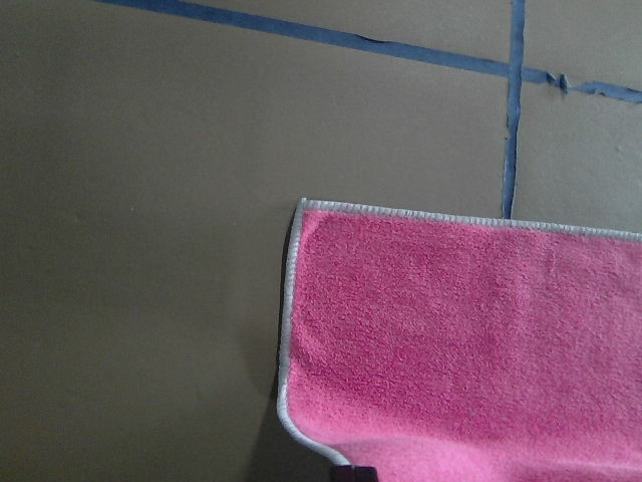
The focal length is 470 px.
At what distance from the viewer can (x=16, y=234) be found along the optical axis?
260 millimetres

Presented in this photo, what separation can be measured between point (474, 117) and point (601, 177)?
9.8cm

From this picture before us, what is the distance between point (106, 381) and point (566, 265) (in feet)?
0.951

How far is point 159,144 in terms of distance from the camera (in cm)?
27.8

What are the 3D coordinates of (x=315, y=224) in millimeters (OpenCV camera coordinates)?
(-4, -12, 284)

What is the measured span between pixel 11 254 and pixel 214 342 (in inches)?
4.81

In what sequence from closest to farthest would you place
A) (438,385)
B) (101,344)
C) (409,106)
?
(101,344)
(438,385)
(409,106)

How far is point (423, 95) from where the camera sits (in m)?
0.306

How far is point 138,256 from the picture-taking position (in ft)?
0.883

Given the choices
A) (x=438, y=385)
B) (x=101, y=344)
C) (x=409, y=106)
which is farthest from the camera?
(x=409, y=106)

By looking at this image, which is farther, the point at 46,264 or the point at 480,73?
the point at 480,73

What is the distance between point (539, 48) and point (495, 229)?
135 mm

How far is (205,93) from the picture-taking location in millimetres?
285

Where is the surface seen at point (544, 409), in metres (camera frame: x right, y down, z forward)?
(0.139, 0.103, 0.290)

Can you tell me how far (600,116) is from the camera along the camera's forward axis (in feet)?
1.068

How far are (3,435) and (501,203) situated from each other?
321 millimetres

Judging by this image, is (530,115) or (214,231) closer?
(214,231)

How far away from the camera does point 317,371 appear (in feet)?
0.897

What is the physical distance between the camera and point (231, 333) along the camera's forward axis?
272 millimetres

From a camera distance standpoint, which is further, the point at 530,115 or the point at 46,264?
the point at 530,115

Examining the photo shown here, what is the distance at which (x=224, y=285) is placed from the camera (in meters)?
0.275

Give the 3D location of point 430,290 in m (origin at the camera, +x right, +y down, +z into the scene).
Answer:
(0.068, 0.029, 0.289)

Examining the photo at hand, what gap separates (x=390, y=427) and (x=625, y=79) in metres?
0.293
